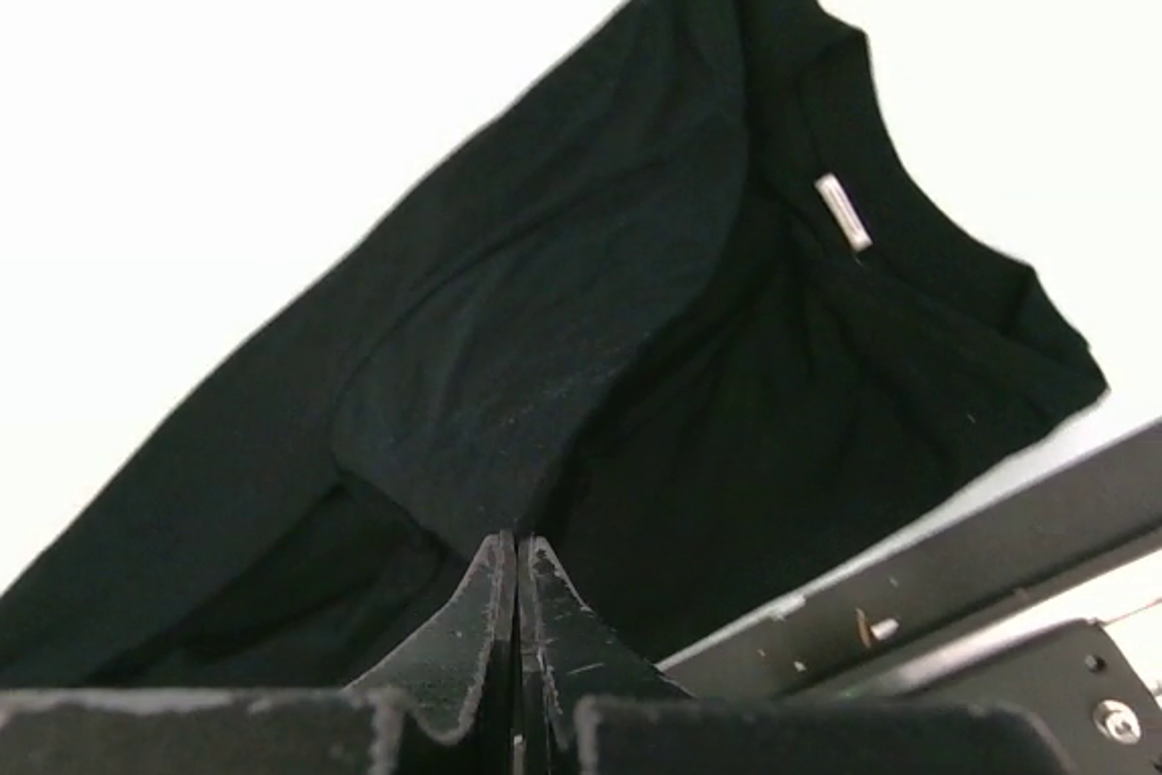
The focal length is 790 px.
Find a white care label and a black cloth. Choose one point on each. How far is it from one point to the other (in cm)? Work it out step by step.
White care label: pixel (831, 191), depth ~ 33.6 cm
Black cloth: pixel (616, 340), depth ~ 37.5 cm
Gap across the image ~ 10.6 cm
Depth gap = 37.5 - 33.6 = 3.9 cm
Total distance = sqrt(gap across the image**2 + depth gap**2) = sqrt(10.6**2 + 3.9**2) = 11.3 cm
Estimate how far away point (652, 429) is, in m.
0.378
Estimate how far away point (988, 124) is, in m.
0.320
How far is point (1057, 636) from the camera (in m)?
0.302
